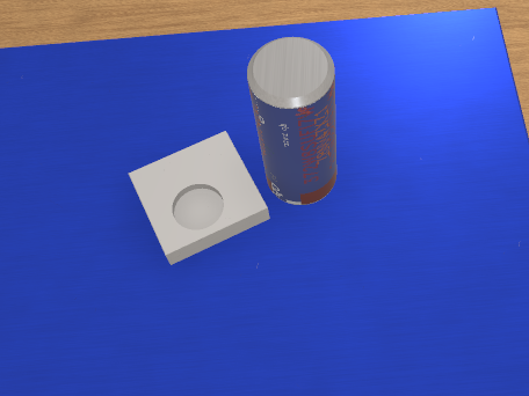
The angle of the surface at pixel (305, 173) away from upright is 0 degrees.
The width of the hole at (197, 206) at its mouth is 37 millimetres.
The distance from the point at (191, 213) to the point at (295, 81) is 149 millimetres.
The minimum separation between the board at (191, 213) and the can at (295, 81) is 10 millimetres.
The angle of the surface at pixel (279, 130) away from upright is 0 degrees.
